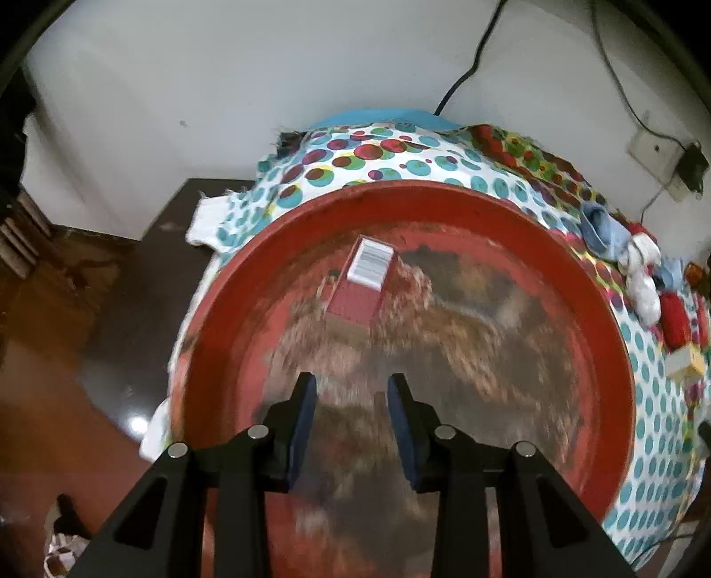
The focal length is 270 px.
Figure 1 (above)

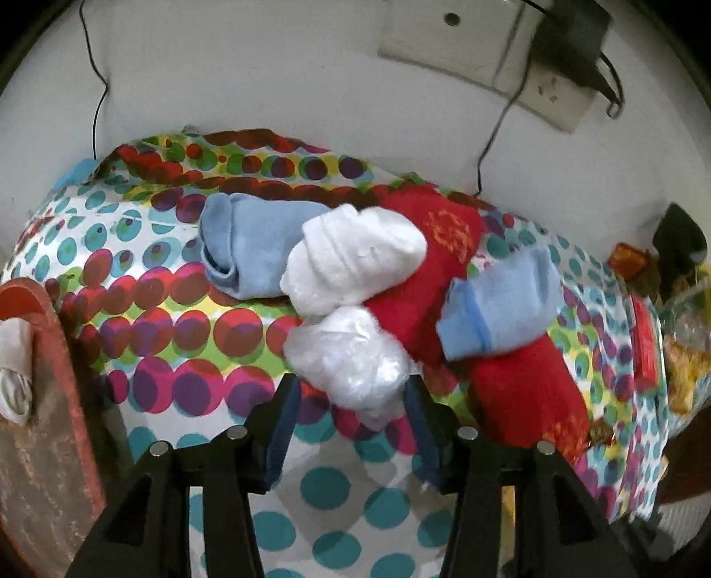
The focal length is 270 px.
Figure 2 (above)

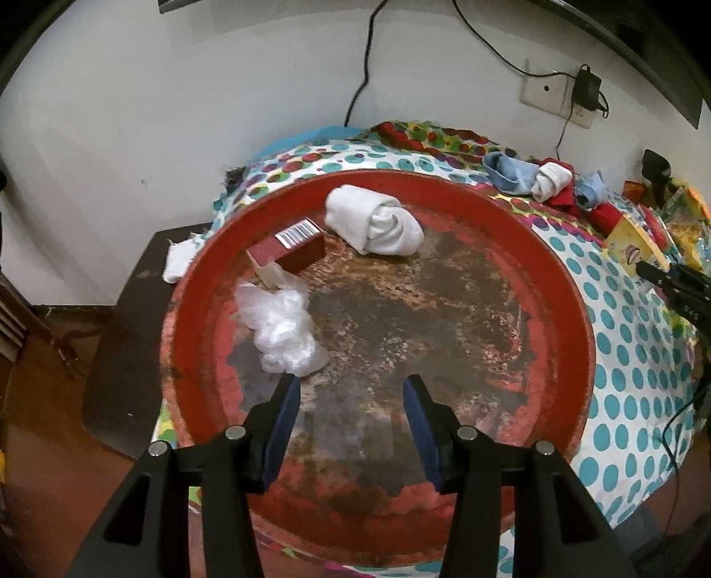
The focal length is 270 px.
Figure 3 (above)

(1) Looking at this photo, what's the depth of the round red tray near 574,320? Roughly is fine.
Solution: 17 cm.
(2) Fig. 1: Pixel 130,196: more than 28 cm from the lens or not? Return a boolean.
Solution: True
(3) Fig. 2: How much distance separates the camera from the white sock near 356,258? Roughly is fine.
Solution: 11 cm.
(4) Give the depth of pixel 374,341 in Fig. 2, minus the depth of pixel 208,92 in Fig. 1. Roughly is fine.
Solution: -19 cm.
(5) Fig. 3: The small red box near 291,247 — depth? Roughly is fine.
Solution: 21 cm.
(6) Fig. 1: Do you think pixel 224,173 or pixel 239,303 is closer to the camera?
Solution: Pixel 239,303.
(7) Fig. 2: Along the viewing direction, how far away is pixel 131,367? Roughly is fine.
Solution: 12 cm.
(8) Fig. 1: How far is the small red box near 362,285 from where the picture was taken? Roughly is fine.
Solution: 16 cm.
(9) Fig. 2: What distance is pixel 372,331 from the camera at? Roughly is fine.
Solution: 12 cm.
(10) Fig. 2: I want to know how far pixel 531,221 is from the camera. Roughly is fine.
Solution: 23 cm.
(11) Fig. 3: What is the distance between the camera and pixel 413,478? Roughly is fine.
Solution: 14 cm.
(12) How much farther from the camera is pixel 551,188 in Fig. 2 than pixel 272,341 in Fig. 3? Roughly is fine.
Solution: 3 cm.
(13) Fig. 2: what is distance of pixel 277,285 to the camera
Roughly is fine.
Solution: 15 cm.
